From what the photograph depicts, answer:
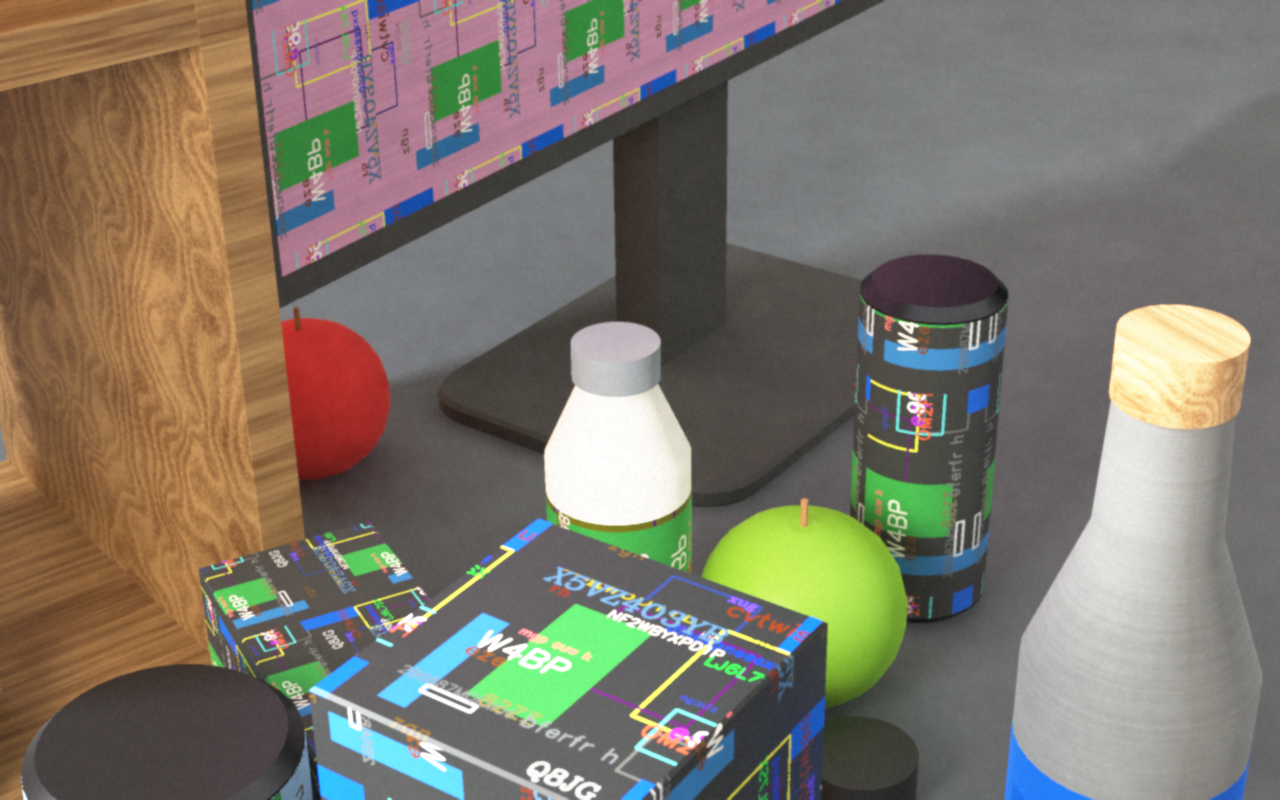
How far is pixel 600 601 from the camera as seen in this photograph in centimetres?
41.0

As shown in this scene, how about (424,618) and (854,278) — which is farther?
(854,278)

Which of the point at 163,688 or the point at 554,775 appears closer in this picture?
the point at 554,775

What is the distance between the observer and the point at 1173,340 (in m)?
0.455

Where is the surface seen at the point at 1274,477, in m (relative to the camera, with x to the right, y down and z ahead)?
(0.272, 0.033, 0.848)

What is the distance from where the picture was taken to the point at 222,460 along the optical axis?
651 millimetres

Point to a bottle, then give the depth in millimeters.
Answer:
(1148, 591), 472 millimeters

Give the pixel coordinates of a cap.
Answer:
[868, 761]

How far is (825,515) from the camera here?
2.291 feet

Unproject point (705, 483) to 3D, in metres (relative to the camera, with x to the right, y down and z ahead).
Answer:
(0.027, 0.035, 0.830)

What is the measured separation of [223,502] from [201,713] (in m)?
0.139

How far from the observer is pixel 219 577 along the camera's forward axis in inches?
24.54

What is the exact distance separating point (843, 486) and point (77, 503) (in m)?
0.316

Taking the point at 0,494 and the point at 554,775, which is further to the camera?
the point at 0,494

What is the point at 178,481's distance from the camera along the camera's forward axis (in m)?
0.689

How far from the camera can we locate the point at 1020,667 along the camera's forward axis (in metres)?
0.505

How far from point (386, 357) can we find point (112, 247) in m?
0.294

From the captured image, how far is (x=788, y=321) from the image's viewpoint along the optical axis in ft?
3.160

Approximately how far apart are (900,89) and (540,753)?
0.969 metres
